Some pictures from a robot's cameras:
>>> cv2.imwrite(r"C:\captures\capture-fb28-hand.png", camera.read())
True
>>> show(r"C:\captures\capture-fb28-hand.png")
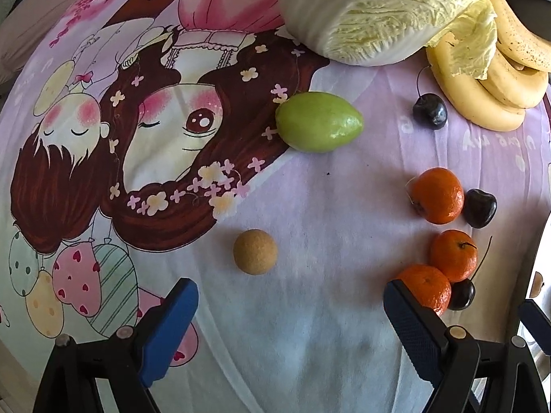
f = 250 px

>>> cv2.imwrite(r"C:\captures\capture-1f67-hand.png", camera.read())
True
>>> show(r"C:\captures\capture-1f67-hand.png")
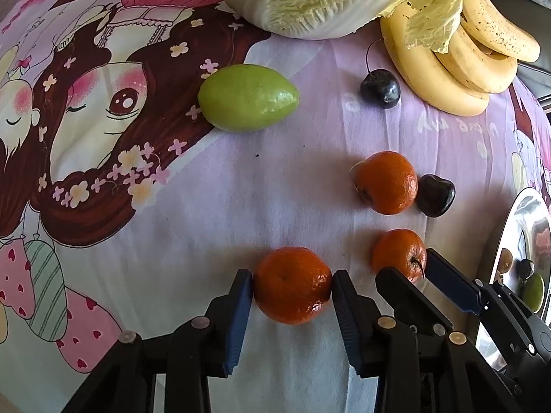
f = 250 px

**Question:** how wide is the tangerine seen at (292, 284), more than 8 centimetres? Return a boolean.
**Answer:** false

